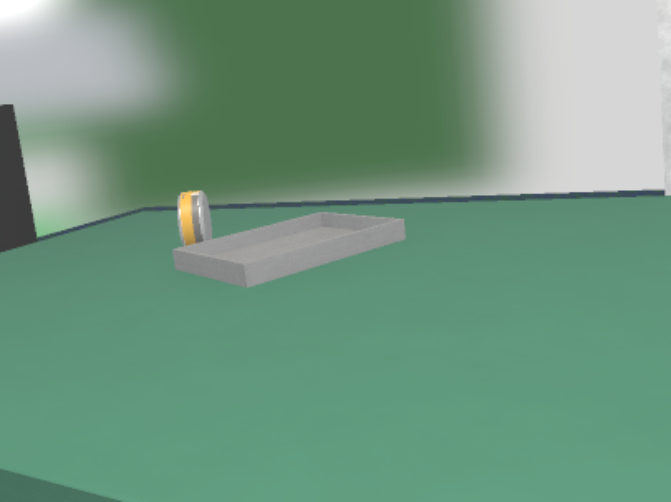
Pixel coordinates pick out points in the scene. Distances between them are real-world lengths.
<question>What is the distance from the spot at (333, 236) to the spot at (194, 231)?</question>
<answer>about 0.19 m</answer>
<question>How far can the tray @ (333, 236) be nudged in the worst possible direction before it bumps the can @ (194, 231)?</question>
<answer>about 0.03 m</answer>
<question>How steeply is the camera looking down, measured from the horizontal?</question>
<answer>about 13°</answer>
